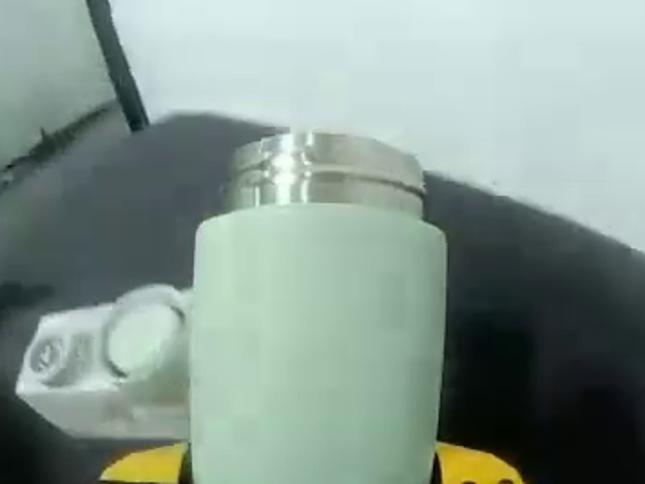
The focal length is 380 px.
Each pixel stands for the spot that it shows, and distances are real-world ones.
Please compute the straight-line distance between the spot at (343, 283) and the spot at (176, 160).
roughly 22.3 inches

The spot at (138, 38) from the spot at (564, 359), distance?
roughly 35.7 inches

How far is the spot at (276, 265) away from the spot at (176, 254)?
roughly 13.3 inches

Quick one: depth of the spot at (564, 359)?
roughly 8.5 inches

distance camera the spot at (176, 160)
roughly 22.3 inches

